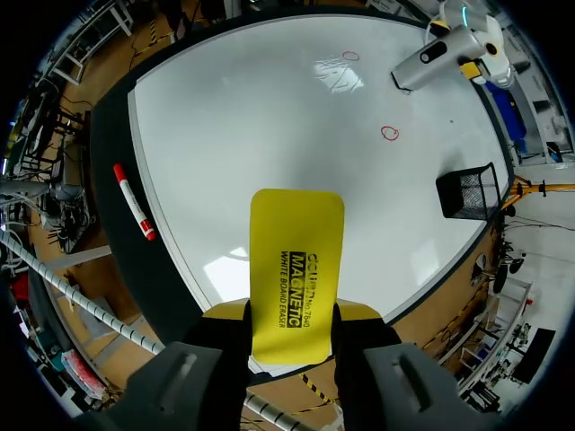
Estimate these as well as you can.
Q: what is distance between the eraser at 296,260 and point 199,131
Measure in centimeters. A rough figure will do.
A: 22
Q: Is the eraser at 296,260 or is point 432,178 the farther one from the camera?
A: point 432,178
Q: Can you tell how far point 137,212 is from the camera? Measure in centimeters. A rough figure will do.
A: 20
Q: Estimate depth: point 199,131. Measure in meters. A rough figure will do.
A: 0.21
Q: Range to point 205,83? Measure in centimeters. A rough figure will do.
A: 21
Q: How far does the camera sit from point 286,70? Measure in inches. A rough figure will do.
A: 9
